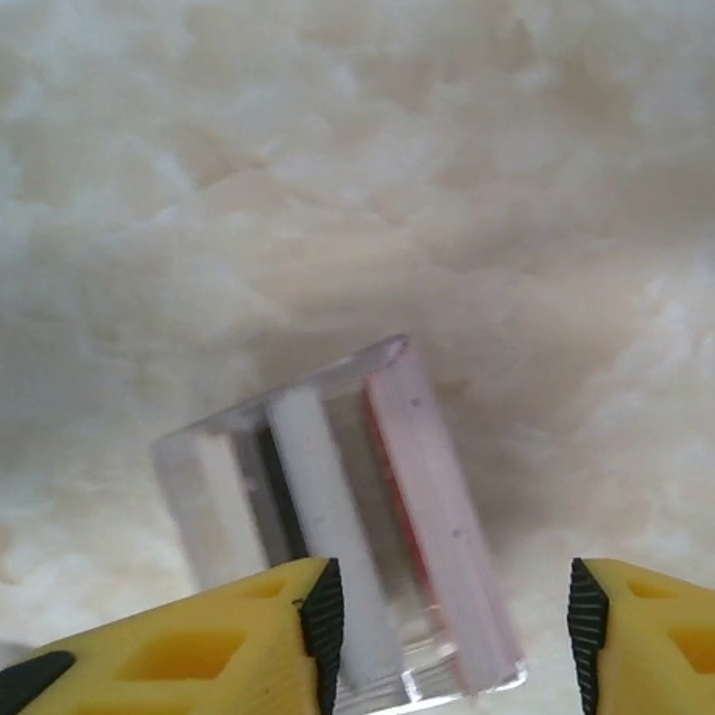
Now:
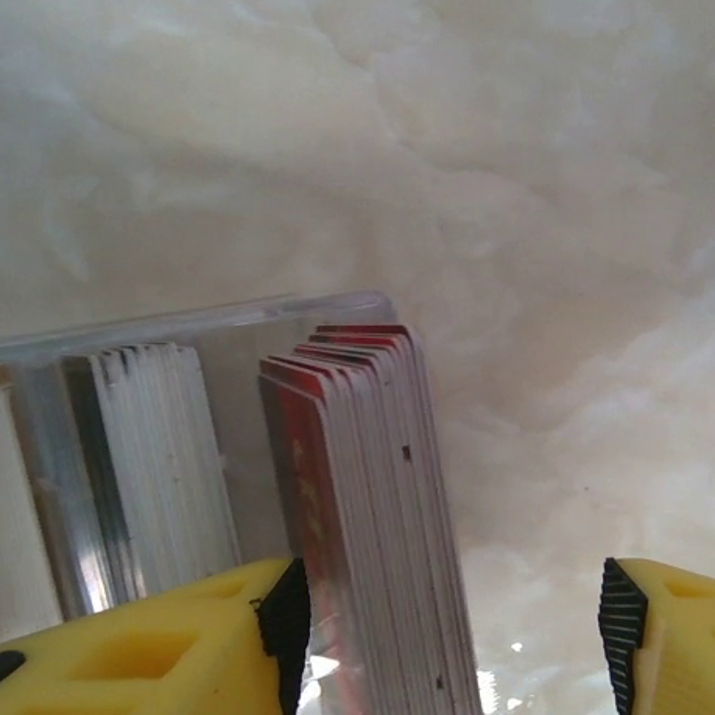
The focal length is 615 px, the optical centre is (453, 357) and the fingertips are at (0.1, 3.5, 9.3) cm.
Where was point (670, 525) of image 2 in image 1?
[687, 491]
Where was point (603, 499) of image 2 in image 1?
[627, 477]
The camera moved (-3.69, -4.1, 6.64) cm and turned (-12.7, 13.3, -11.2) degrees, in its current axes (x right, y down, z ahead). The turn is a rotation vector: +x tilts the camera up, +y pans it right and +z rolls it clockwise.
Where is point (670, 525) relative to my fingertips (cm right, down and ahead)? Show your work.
Same point in image 1: (687, 491)
Lens distortion: small
Corrected for the turn = (687, 491) rotated by (12.7, -13.3, 11.2) degrees = (516, 375)
Parallax in x = 516 − 670 = -154 px
Pixels from centre = 516 − 453 = 63 px
Depth = (focal length × move right − pixels from centre × move ahead) / parallax = (615 × (-3.69) − 63 × 6.64) / (-154) = (-2269.35 − 418.32) / (-154) = -2687.67 / (-154) = 17.5 cm
Right of the camera = (x − centre x) × depth / focal length = (670 − 453) × 17.5 / 615 = 6.2 cm
Down from the camera = (y − centre y) × depth / focal length = (525 − 357) × 17.5 / 615 = 4.8 cm
From the fingertips = (right, down, depth) − fingertips = (6.2, 4.8, 17.5) − (0.1, 3.5, 9.3) = (6.1, 1.3, 8.2) cm
Would the fingertips close on that exact spot? no
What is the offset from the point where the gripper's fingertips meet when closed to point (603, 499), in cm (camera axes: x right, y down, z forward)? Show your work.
Same point in image 1: (627, 477)
Lens distortion: small
Corrected for the turn = (627, 477) rotated by (12.7, -13.3, 11.2) degrees = (466, 354)
Parallax in y = 354 − 499 = -145 px
Pixels from centre = 354 − 357 = -3 px
Depth = (focal length × move down − pixels from centre × move ahead) / parallax = (615 × (-4.1) − (-3) × 6.64) / (-145) = (-2521.5 − (-19.92)) / (-145) = -2501.58 / (-145) = 17.3 cm
Right of the camera = (x − centre x) × depth / focal length = (603 − 453) × 17.3 / 615 = 4.2 cm
Down from the camera = (y − centre y) × depth / focal length = (499 − 357) × 17.3 / 615 = 4.0 cm
From the fingertips = (right, down, depth) − fingertips = (4.2, 4.0, 17.3) − (0.1, 3.5, 9.3) = (4.1, 0.5, 8.0) cm
Would the fingertips close on that exact spot? no
